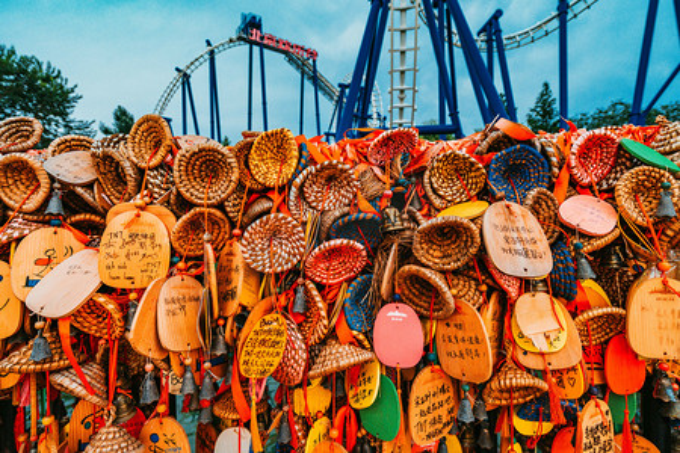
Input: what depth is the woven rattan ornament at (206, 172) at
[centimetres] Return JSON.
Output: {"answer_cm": 48.2}
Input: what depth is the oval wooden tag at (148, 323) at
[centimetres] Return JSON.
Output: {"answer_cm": 44.1}
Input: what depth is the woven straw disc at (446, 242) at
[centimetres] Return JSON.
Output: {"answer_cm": 46.7}
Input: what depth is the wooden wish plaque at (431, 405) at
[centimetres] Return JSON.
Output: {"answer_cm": 48.2}
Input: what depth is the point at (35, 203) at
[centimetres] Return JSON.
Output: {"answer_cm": 47.4}
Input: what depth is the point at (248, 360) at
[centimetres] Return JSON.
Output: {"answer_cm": 44.8}
